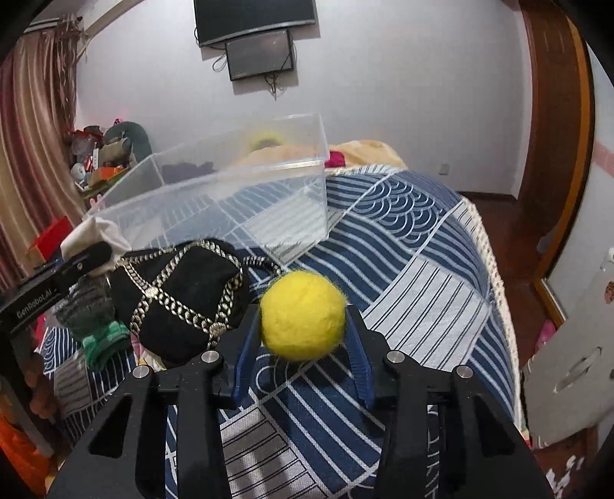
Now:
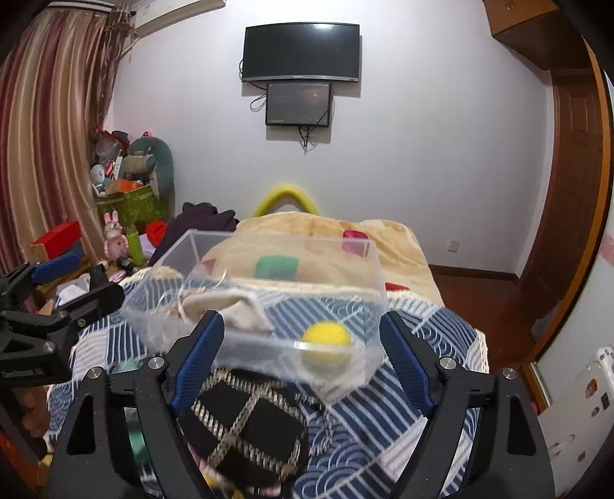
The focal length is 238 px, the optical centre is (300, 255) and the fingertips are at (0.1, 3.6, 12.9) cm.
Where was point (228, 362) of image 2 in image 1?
[177, 240]
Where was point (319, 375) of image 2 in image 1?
[273, 238]
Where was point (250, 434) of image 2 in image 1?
[174, 286]
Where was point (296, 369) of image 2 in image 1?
[249, 236]
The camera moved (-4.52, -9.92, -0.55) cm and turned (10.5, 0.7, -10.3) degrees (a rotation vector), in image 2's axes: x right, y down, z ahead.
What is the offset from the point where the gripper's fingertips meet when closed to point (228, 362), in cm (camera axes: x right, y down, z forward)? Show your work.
Same point in image 1: (177, 240)
Lens distortion: too large to triangulate
Depth by eye ~ 19.8 cm
Right of the camera ~ -6.7 cm
Down from the camera ~ 10.0 cm
From the fingertips = (right, down, depth) - fingertips = (-6.7, 10.0, 19.8) - (0.1, 3.6, 12.9) = (-6.8, 6.4, 6.9) cm
Is that point where the fingertips would close? no
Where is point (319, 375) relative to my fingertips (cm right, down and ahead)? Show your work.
Same point in image 1: (273, 238)
Lens distortion: too large to triangulate
Depth by eye ~ 19.1 cm
Right of the camera ~ 1.7 cm
Down from the camera ~ 10.6 cm
From the fingertips = (right, down, depth) - fingertips = (1.7, 10.6, 19.1) - (0.1, 3.6, 12.9) = (1.6, 7.0, 6.2) cm
Is that point where the fingertips would close? no
